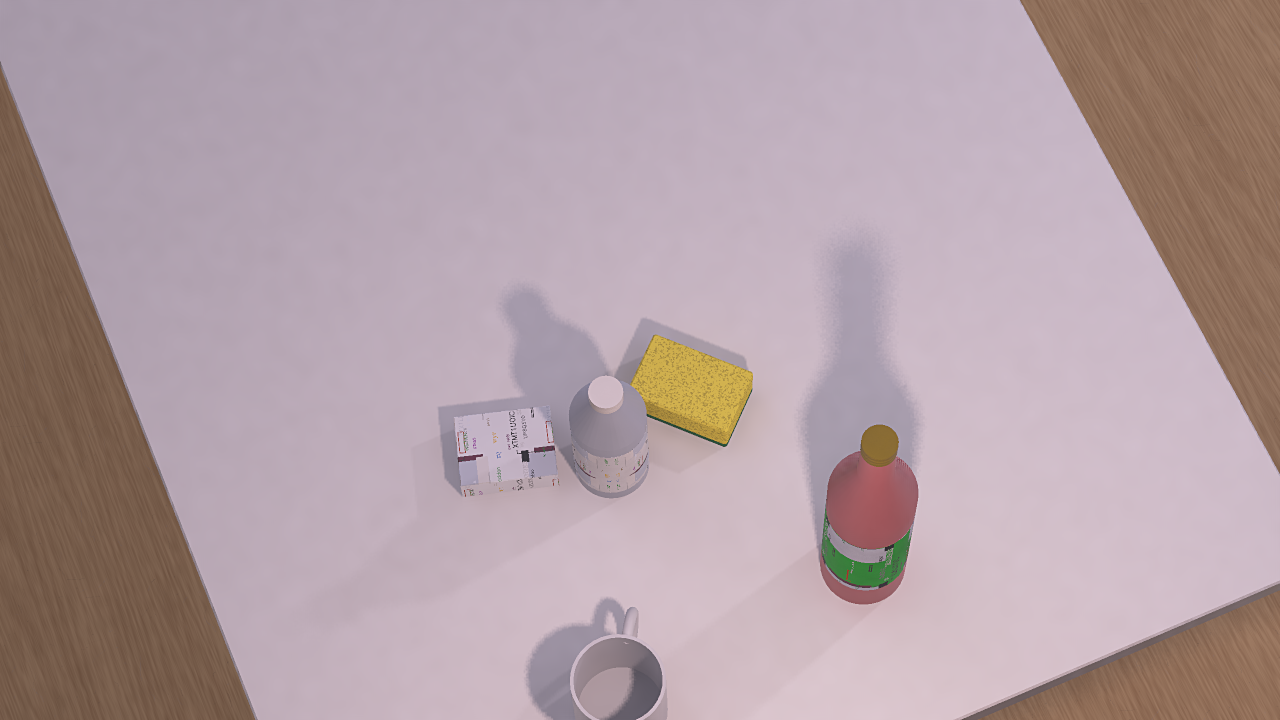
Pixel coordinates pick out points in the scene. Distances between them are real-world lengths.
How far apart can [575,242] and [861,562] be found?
1.476 ft

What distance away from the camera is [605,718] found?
8.578 feet

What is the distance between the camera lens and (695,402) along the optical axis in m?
2.690

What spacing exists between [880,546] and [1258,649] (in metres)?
1.008

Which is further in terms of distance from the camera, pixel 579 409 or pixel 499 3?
pixel 499 3

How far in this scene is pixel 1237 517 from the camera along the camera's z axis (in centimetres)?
267.7

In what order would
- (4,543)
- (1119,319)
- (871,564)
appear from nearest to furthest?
(871,564)
(1119,319)
(4,543)

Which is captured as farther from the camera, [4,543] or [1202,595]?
[4,543]

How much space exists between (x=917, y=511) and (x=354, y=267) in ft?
1.871

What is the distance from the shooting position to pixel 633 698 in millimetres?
2621

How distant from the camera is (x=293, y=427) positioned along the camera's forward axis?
8.961 feet

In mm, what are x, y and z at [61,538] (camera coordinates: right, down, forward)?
(-667, 206, 3457)

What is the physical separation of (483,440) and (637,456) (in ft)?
0.496

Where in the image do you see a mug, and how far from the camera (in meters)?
(619, 678), 2.628 meters

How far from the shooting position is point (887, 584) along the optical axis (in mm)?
2617

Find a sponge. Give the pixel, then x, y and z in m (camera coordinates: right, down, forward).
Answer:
(692, 390), at (0.047, 0.027, 2.694)

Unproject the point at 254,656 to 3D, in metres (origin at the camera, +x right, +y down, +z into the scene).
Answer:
(-0.341, 0.262, 2.648)

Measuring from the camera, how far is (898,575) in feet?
8.594

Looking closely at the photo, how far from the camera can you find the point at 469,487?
8.792 ft
